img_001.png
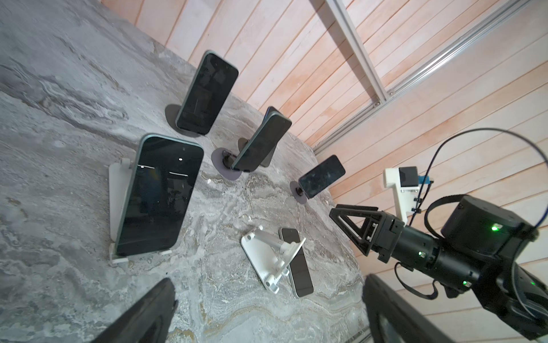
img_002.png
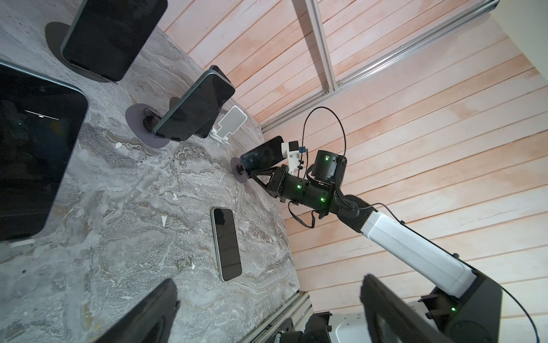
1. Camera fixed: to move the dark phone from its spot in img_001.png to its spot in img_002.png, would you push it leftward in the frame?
yes
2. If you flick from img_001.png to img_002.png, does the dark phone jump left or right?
left
